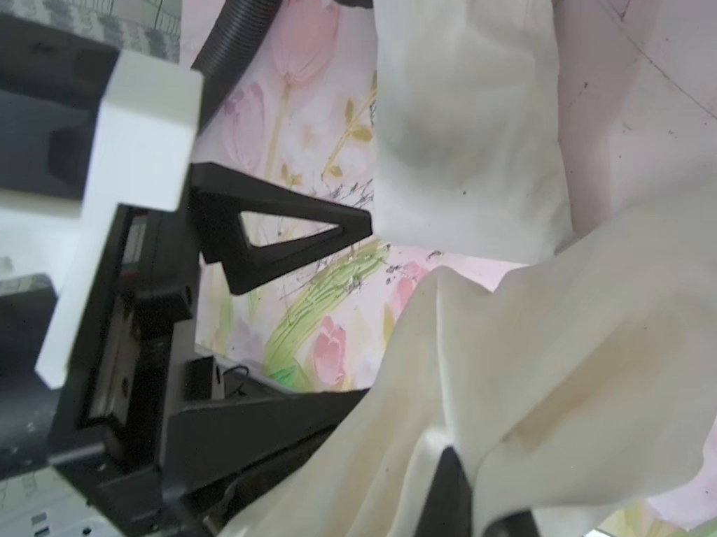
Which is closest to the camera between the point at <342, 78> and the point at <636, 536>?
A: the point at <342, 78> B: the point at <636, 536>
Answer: B
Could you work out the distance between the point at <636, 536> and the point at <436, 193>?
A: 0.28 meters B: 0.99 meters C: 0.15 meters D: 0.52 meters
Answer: A
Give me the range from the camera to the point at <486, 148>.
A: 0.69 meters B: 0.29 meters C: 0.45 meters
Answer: B
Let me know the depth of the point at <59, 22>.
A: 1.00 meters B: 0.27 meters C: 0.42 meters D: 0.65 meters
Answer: D
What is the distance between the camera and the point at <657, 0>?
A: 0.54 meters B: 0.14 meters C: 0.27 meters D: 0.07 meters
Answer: C
